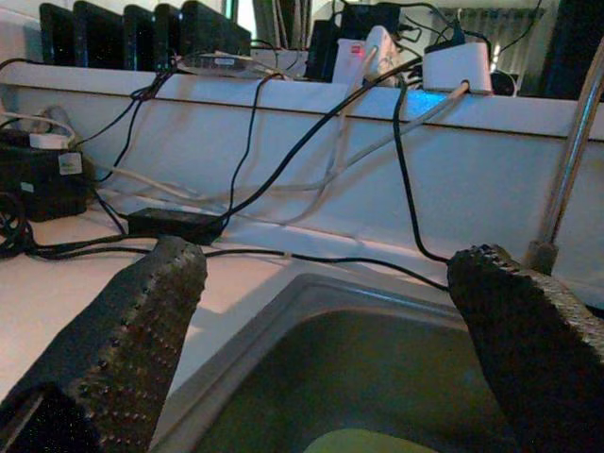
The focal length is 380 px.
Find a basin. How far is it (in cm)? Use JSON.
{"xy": [338, 356], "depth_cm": 41.2}
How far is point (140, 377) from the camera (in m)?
0.066
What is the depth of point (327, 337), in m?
0.404
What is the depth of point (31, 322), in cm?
33.2
